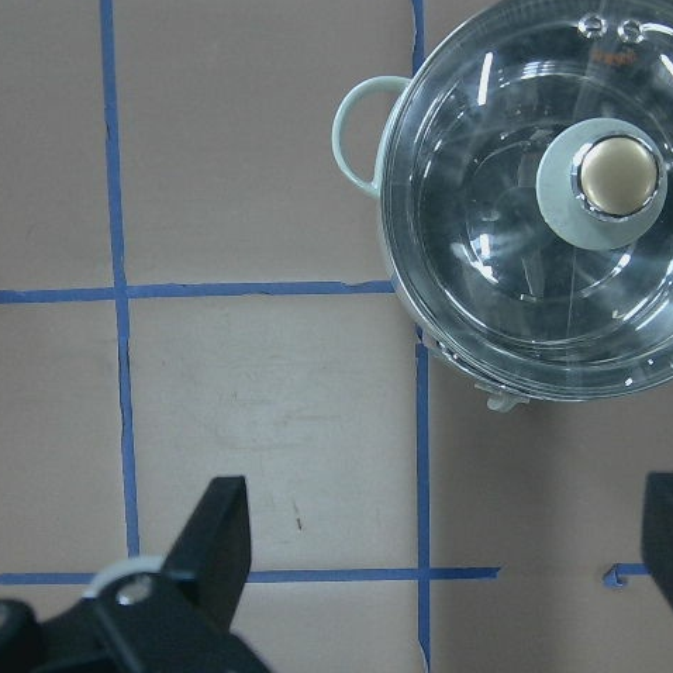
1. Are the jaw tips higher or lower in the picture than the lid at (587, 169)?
In the picture, the jaw tips appear lower than the lid at (587, 169).
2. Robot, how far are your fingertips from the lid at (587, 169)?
21.8 centimetres from the fingertips.
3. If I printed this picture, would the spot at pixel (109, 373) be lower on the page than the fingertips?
No.
